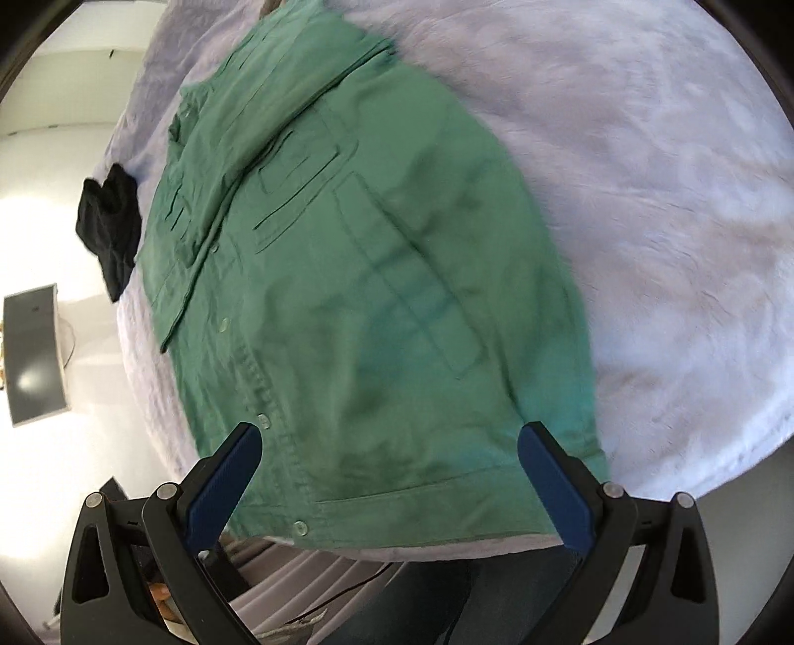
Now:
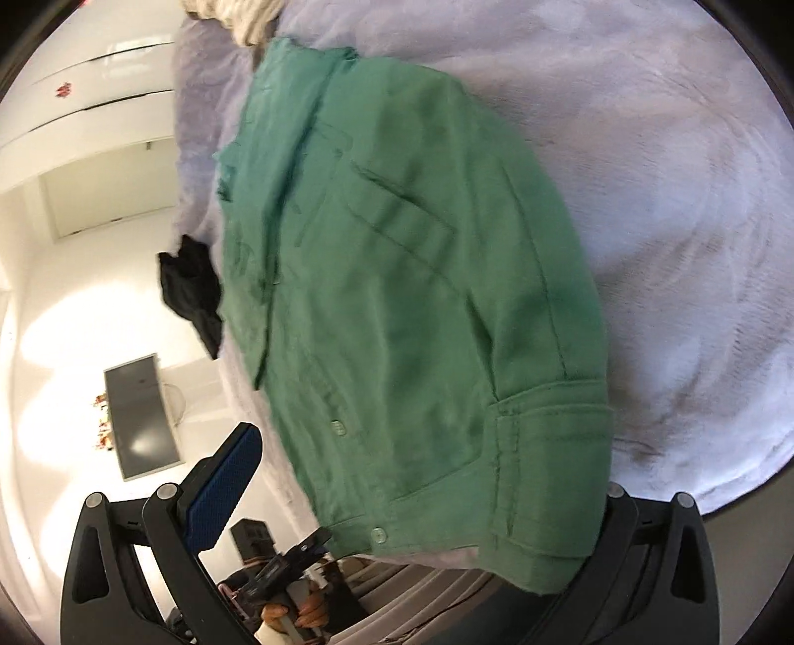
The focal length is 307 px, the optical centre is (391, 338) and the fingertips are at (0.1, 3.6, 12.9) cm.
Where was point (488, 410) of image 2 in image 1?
[452, 453]
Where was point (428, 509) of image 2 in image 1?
[364, 515]
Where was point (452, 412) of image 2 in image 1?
[411, 446]
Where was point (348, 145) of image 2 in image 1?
[352, 148]
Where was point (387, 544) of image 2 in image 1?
[310, 536]
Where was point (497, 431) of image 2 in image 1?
[456, 471]
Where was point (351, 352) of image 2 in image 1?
[305, 363]
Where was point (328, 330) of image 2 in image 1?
[279, 333]
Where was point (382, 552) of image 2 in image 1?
[303, 543]
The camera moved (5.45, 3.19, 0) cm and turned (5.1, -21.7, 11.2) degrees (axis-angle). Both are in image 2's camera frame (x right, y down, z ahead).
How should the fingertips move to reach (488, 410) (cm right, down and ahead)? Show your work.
In image 1: (452, 453)
Lens distortion: small
Without the rotation = (452, 453) rotated by (-5.1, 21.7, -11.2) degrees = (627, 480)
Disparity in x = 627 - 488 = 139 px
Pixels from centre = 627 - 391 = 236 px
Depth = (focal length · move right - pixels from centre · move ahead) / disparity = (307 · 5.45 - 236 · 0) / 139 = (1673.15 - 0) / 139 = 1673.15 / 139 = 12.0 cm
Right of the camera ≈ 4.0 cm
Down from the camera ≈ 3.0 cm
From the fingertips = (right, down, depth) - fingertips = (4.0, 3.0, 12.0) - (0.1, 3.6, 12.9) = (3.9, -0.6, -0.9) cm
Is that point where the fingertips would close? maybe
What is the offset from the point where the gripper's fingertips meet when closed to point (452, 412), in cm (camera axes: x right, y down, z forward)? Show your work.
In image 1: (411, 446)
Lens distortion: small
Without the rotation = (411, 446) rotated by (-5.1, 21.7, -11.2) degrees = (568, 474)
Disparity in x = 568 - 452 = 116 px
Pixels from centre = 568 - 391 = 177 px
Depth = (focal length · move right - pixels from centre · move ahead) / disparity = (307 · 5.45 - 177 · 0) / 116 = (1673.15 - 0) / 116 = 1673.15 / 116 = 14.4 cm
Right of the camera = (x - centre x) · depth / focal length = (452 - 391) · 14.4 / 307 = 2.9 cm
Down from the camera = (y - centre y) · depth / focal length = (412 - 338) · 14.4 / 307 = 3.5 cm
From the fingertips = (right, down, depth) - fingertips = (2.9, 3.5, 14.4) - (0.1, 3.6, 12.9) = (2.8, -0.1, 1.5) cm
Is that point where the fingertips would close? maybe
